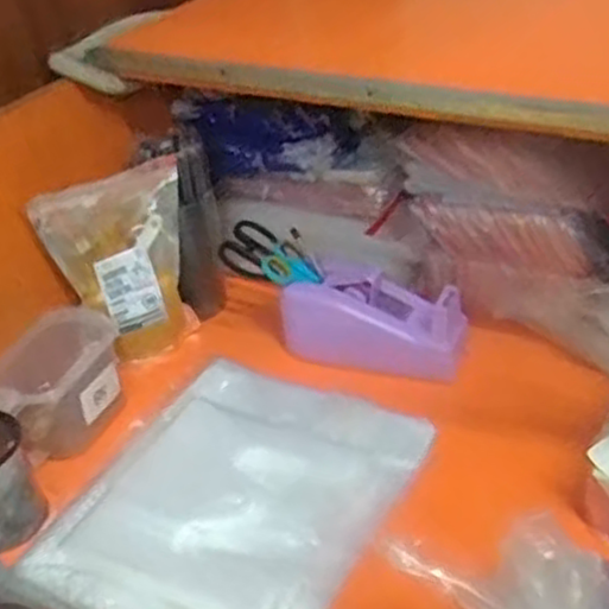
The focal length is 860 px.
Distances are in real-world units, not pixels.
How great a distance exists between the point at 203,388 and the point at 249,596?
27.5 cm

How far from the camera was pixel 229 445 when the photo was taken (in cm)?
82.9

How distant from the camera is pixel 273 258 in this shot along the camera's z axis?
91.8 cm

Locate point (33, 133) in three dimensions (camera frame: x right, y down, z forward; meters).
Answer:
(-0.263, -0.166, 0.853)

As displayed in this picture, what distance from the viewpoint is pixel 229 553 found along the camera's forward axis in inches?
28.27

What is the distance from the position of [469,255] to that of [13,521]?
1.741 ft

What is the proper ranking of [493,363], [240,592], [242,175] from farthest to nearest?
[242,175]
[493,363]
[240,592]

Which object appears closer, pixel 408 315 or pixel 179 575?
pixel 179 575

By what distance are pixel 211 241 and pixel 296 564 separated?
421 millimetres

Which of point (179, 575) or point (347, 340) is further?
point (347, 340)

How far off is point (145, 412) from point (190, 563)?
0.217 meters

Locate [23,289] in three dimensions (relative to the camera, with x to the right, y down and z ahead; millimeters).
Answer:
(-285, -15, 883)

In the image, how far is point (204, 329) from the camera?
1.043 m

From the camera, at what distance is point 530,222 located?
2.858 feet

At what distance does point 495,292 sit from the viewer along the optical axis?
94.8 cm

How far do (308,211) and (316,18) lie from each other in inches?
13.89

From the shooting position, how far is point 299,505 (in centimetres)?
74.3

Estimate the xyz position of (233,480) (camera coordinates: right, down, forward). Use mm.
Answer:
(-66, 162, 787)

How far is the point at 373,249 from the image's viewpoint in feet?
3.153

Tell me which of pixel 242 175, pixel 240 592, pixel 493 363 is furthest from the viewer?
pixel 242 175

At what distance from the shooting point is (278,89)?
80.5 cm

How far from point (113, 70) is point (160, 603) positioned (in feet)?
1.735

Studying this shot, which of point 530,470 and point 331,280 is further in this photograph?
point 331,280
